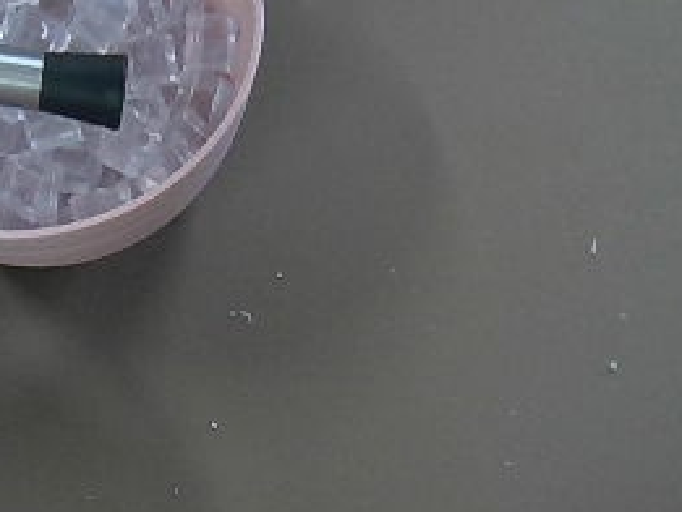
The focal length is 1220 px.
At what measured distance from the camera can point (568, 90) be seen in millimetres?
629

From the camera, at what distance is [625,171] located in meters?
0.609

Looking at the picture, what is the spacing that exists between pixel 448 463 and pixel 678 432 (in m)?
0.102

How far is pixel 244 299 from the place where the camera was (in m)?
0.574

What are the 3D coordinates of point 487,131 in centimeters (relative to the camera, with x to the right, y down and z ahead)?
(7.0, -5.9, 61.7)

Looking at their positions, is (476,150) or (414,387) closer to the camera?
(414,387)

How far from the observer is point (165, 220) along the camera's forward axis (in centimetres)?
53.5

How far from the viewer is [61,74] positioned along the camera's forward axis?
511 millimetres

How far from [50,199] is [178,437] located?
0.121 m

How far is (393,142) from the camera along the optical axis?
0.614m

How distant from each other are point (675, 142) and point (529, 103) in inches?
2.82

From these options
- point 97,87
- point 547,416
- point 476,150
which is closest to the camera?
point 97,87

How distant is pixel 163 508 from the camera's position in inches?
20.72

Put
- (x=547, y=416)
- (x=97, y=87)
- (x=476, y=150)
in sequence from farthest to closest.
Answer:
(x=476, y=150) > (x=547, y=416) > (x=97, y=87)

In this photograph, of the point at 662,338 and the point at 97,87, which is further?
the point at 662,338

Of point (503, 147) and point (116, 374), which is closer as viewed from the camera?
point (116, 374)

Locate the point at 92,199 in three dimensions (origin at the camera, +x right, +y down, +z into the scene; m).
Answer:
(-0.108, -0.025, 0.526)

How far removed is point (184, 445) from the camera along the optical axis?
1.771 feet

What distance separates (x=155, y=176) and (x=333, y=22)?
15.4 centimetres

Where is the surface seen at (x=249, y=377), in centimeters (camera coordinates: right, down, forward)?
(-4.2, 5.5, 55.5)

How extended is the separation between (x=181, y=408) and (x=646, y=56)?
0.958ft

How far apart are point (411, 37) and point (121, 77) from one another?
18.1 cm

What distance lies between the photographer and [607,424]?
0.551 metres
